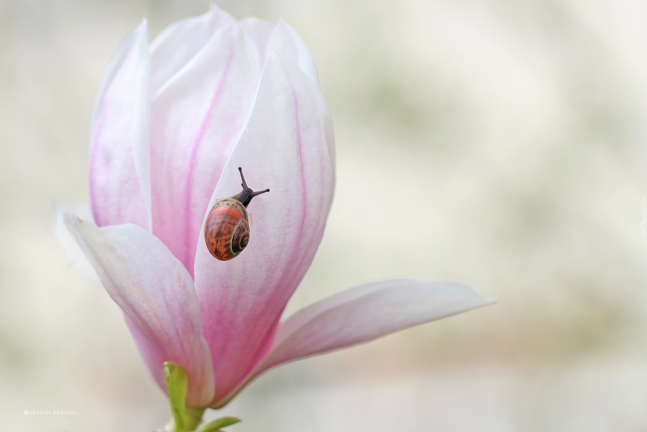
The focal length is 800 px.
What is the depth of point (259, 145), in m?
0.184
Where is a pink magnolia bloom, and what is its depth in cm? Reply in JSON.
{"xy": [194, 165], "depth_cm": 19.8}
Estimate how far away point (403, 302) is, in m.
0.212
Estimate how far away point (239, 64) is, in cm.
20.4
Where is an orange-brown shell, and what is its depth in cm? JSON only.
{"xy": [226, 229], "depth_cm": 17.6}
